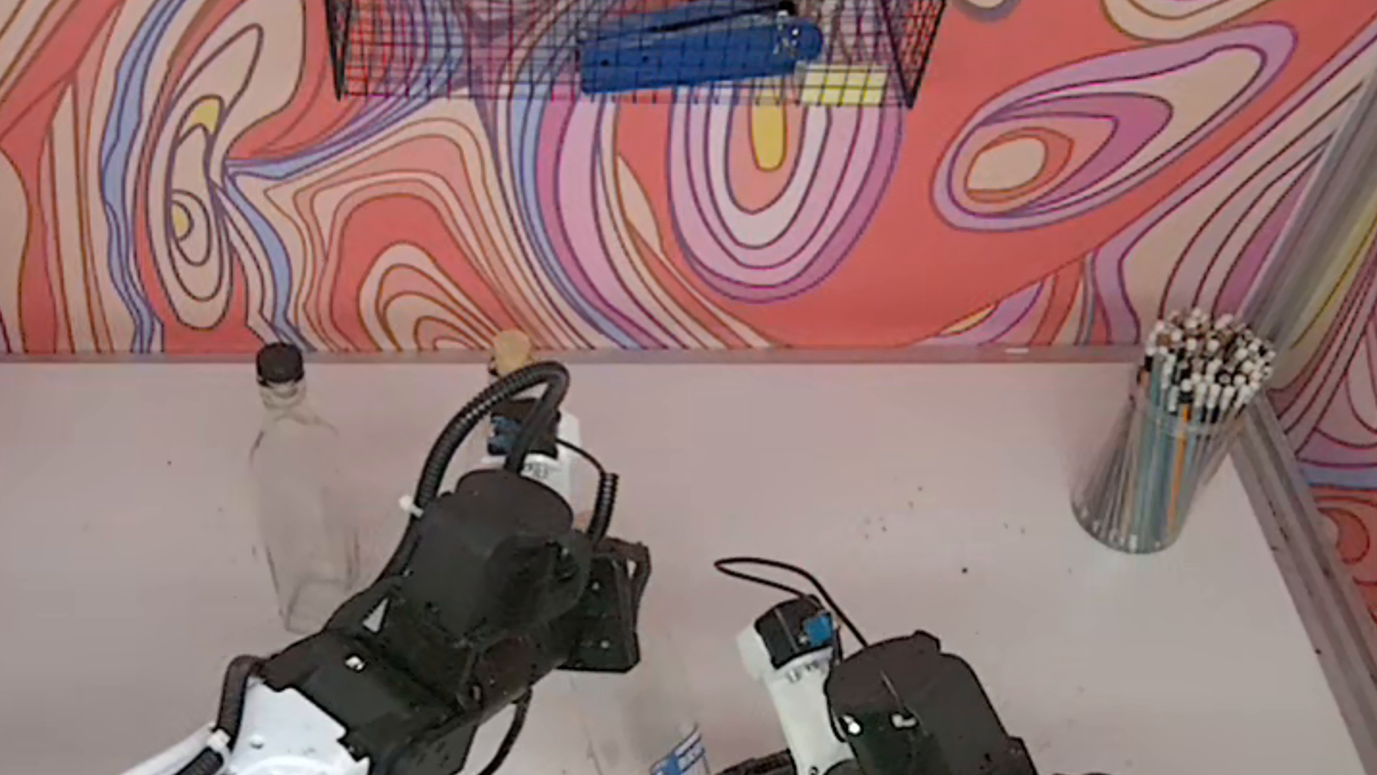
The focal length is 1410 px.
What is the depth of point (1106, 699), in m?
1.025
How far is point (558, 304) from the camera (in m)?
1.238
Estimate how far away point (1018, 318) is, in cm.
125.1
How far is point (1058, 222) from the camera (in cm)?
115.6
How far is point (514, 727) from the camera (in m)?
0.740
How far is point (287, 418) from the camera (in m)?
0.896
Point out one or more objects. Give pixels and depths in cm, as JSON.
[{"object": "blue tool in basket", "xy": [702, 43], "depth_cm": 82.9}, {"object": "metal cup with pencils", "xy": [1201, 368], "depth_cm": 96.8}]
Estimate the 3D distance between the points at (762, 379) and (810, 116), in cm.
25.4
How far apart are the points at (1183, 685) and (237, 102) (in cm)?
82.8
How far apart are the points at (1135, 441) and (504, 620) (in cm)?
60.6
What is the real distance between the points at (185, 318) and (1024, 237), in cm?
71.7
